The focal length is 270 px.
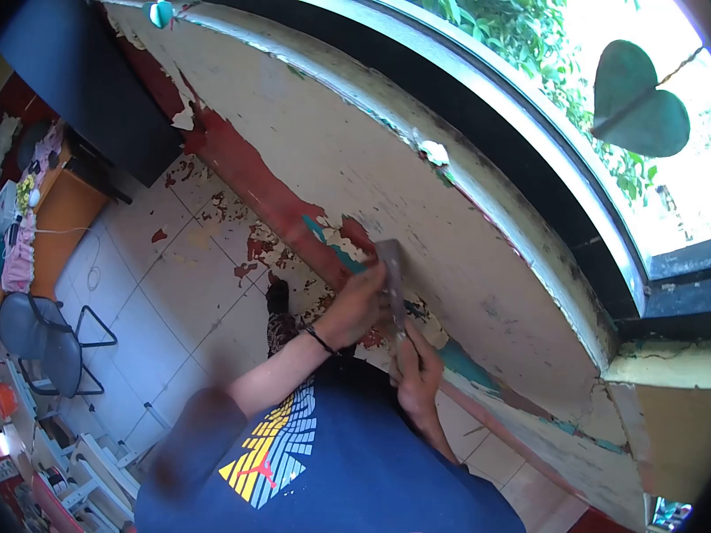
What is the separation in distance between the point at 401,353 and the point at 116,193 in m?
2.290

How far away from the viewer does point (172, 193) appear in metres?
1.475

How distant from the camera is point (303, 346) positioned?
0.367 metres

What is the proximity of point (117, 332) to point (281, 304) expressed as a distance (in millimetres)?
1255

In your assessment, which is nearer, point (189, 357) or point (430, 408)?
point (430, 408)

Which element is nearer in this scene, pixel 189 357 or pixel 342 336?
pixel 342 336

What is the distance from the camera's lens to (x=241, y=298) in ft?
4.718

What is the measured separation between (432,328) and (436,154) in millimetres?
342

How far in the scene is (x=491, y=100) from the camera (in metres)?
0.128

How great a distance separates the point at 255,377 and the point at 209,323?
1286 mm

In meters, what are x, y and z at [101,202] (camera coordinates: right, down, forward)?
(-1.992, -0.508, 1.385)

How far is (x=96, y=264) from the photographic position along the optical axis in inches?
52.08

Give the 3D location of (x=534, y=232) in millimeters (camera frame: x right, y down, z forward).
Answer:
(126, -24, 160)

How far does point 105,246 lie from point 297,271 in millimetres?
1504

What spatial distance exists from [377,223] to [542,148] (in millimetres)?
207

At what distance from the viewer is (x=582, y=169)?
12.9cm

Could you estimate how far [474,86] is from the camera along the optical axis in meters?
0.129

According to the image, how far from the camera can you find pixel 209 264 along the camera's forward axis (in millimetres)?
1436

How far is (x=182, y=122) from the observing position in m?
0.565

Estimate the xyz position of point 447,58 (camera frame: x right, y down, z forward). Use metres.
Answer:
(0.061, -0.136, 0.132)
